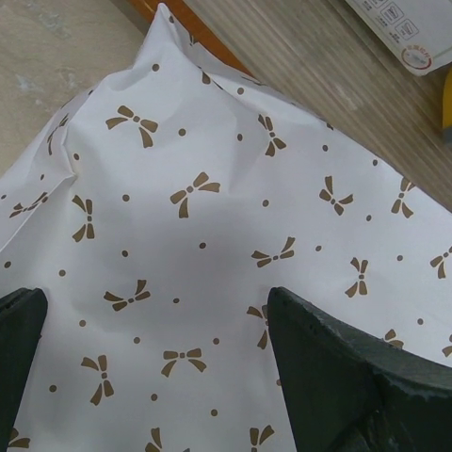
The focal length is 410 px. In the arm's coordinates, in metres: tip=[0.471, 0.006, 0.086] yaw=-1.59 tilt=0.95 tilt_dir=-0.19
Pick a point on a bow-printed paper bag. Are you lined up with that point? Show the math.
Bow-printed paper bag: pixel (185, 198)
Spot straight below the gripper: (153, 295)
Error right in the picture ≈ 0.010 m
Error up in the picture ≈ 0.035 m
Picture right, in the arm's axes = (cos(yaw), sin(yaw)) = (cos(-1.59), sin(-1.59)) = (-0.019, -1.000)
Picture up, in the arm's axes = (-sin(yaw), cos(yaw)) = (1.000, -0.019)
Move = error right × picture right + error up × picture up = 0.010 × (-0.019, -1.000) + 0.035 × (1.000, -0.019) = (0.035, -0.011) m
Goal = tip + move = (0.471, 0.006) + (0.035, -0.011) = (0.506, -0.005) m
Length of the move = √(0.035² + (-0.011)²) = 0.037 m
Lined up (within 0.02 m)? 0.037 ≥ 0.02, so no
